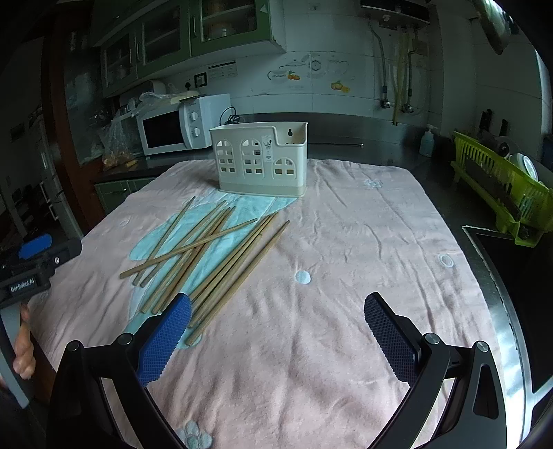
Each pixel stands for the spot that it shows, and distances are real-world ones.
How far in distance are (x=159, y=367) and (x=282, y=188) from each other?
384mm

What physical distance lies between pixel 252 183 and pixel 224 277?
0.757ft

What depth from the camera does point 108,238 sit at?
346 millimetres

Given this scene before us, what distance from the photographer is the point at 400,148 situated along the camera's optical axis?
33.50 inches

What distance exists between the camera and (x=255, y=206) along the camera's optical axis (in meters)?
0.398

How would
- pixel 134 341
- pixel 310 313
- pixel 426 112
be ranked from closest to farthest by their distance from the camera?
pixel 134 341 → pixel 310 313 → pixel 426 112

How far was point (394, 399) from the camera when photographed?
0.411ft

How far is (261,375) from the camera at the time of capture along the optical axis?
0.536 feet

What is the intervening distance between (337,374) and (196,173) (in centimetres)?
59.8

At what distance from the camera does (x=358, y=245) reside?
294mm

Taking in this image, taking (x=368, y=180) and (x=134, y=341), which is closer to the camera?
(x=134, y=341)

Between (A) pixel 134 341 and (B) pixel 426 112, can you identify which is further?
(B) pixel 426 112

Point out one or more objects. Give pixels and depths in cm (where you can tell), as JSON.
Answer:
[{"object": "sink", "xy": [517, 275]}, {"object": "pink cloth", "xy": [345, 241], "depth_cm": 30.4}, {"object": "green dish rack", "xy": [523, 185]}, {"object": "cream utensil holder", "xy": [261, 162], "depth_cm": 39.1}]

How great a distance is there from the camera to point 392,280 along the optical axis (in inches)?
9.38

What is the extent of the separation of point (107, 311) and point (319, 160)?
625 millimetres

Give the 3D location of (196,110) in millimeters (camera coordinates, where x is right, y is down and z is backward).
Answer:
(-338, -532, -752)

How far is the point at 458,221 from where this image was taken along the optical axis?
1.174 feet

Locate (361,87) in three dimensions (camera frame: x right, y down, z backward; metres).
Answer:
(0.440, -0.759, -0.834)
